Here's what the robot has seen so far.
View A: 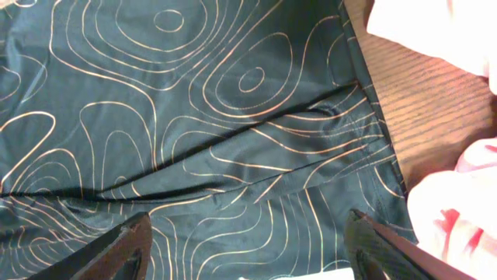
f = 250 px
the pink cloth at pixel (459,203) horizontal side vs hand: right
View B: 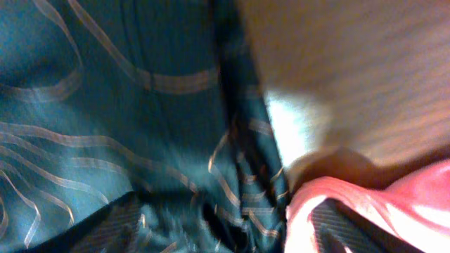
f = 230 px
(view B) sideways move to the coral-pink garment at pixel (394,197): 6.5cm right
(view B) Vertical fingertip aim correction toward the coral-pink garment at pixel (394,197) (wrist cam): up
